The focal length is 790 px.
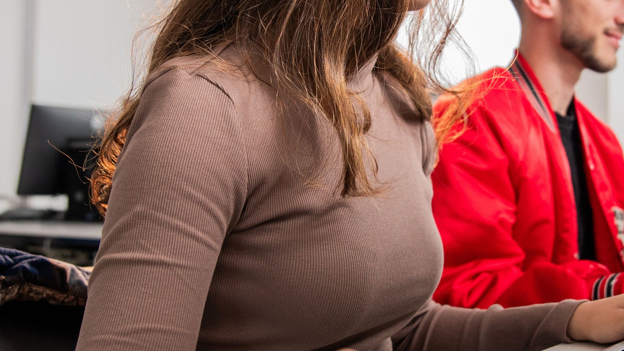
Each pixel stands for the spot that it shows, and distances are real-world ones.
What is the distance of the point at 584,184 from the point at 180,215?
52.9 inches

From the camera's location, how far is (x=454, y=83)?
119 centimetres

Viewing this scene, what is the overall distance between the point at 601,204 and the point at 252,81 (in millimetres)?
1159

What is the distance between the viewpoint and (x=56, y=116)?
3.46m

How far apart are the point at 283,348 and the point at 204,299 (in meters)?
0.14

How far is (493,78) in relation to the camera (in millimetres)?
1278

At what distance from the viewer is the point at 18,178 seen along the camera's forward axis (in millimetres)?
3559

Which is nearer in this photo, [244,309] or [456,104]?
[244,309]

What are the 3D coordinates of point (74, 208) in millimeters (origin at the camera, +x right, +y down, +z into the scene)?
(-1063, 144, 3634)

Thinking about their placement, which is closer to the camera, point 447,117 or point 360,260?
point 360,260

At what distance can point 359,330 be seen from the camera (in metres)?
0.79

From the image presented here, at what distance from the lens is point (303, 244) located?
0.73 m

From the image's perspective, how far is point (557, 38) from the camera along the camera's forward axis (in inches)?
72.0

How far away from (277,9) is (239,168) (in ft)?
0.68

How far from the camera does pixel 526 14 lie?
1.88 m

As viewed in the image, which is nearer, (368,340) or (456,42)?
(368,340)

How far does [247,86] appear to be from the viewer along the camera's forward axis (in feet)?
2.40

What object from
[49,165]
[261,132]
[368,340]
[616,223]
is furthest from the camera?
[49,165]

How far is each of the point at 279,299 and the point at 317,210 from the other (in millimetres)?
87

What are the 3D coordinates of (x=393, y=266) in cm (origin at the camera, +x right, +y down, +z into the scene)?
(8, 9, 79)

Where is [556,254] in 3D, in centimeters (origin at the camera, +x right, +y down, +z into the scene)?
(50, 16, 159)

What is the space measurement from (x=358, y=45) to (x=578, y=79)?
119 centimetres

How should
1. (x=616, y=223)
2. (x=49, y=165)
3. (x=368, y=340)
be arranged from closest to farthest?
(x=368, y=340), (x=616, y=223), (x=49, y=165)
